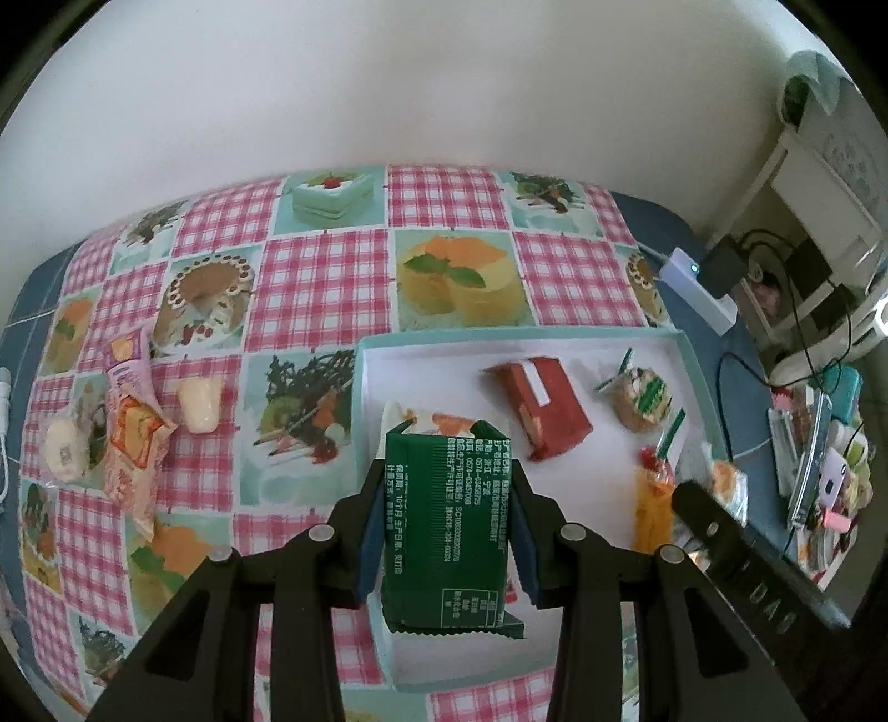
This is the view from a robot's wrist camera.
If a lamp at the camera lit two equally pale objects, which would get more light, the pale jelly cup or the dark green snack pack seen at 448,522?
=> the dark green snack pack
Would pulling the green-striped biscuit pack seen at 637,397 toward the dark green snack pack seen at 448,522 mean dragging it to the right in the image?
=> no
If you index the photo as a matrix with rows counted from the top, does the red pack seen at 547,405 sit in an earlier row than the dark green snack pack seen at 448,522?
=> yes
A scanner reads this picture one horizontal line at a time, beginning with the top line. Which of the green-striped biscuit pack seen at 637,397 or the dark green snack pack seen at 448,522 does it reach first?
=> the green-striped biscuit pack
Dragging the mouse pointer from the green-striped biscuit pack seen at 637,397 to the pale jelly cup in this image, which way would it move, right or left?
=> left
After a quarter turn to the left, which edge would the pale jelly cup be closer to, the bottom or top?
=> bottom
